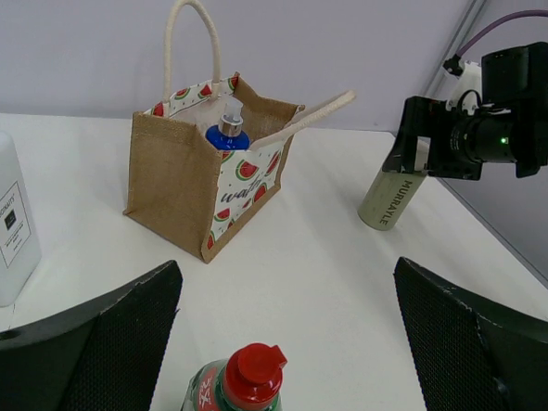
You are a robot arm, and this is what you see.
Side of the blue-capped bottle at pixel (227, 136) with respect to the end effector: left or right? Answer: Left
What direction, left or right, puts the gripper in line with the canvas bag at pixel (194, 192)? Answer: Left
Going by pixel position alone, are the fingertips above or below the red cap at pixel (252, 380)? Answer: Above
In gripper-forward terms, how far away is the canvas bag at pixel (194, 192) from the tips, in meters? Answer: Approximately 0.220 meters
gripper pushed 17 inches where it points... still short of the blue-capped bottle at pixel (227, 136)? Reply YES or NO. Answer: NO
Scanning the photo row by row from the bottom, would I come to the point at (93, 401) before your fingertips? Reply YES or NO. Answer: YES
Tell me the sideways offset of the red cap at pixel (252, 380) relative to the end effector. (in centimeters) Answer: 1.7 centimeters left
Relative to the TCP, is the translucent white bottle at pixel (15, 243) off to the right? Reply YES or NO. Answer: NO
